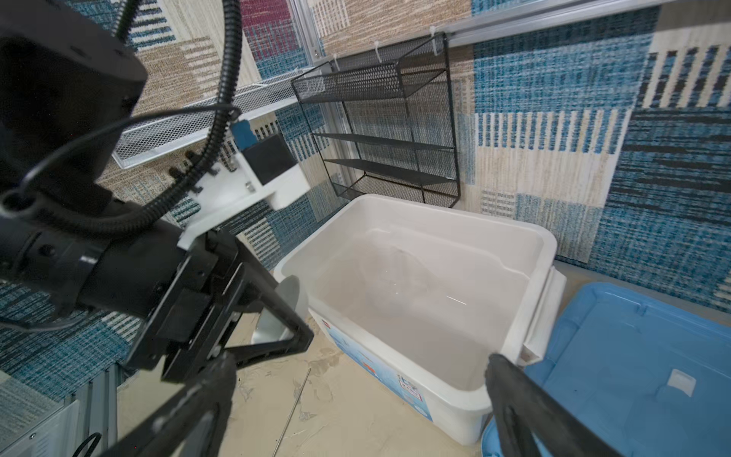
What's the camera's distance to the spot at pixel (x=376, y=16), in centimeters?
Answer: 52.2
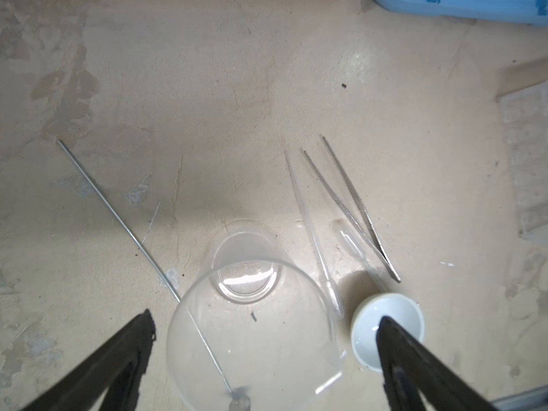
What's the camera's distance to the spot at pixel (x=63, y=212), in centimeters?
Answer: 17.1
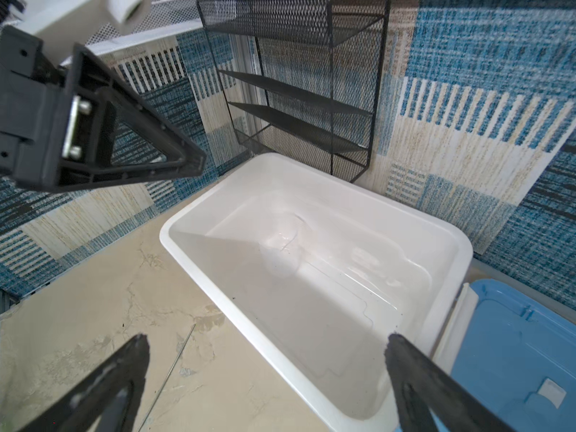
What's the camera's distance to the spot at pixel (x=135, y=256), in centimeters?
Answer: 52.2
